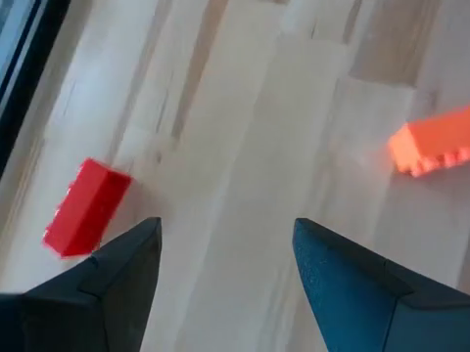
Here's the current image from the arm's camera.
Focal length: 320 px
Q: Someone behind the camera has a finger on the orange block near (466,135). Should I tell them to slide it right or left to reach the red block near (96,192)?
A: left
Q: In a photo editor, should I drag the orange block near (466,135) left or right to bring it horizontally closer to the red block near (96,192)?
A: left
